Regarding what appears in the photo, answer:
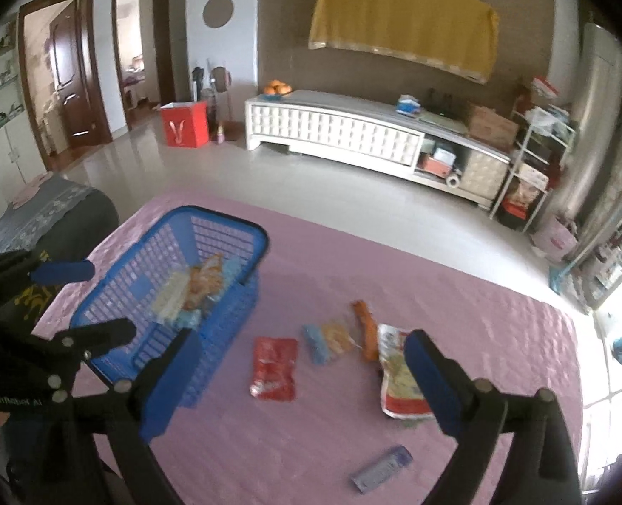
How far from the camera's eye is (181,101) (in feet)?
8.692

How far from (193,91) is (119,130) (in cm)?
125.4

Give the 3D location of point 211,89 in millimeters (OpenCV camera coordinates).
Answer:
(-787, -1328, 1692)

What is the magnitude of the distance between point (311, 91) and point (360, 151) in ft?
1.931

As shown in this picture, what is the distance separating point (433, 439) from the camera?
258mm

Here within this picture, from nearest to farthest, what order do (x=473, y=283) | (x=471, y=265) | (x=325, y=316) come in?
1. (x=325, y=316)
2. (x=473, y=283)
3. (x=471, y=265)

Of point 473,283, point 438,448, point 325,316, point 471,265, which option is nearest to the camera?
point 438,448

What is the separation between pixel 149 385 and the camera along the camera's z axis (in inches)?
2.52

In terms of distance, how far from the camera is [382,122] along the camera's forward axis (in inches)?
52.09

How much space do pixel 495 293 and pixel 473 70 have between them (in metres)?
1.490

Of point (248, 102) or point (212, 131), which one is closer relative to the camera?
point (248, 102)

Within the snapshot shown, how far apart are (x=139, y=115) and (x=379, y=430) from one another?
4.087m

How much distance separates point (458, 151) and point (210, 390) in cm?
166.8

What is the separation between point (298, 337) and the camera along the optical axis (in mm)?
365

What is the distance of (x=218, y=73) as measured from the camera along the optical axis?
162.2 cm

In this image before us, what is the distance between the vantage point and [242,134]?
6.262ft

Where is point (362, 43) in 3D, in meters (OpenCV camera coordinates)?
(0.331, -1.309, 1.211)

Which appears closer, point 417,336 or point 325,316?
point 417,336

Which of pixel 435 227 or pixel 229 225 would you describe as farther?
pixel 435 227

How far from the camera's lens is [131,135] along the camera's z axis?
2126 millimetres

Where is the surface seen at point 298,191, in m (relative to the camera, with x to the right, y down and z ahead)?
(-0.069, -0.336, 1.414)

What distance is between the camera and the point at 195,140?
1.728 m

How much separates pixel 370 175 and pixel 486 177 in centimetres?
76.5
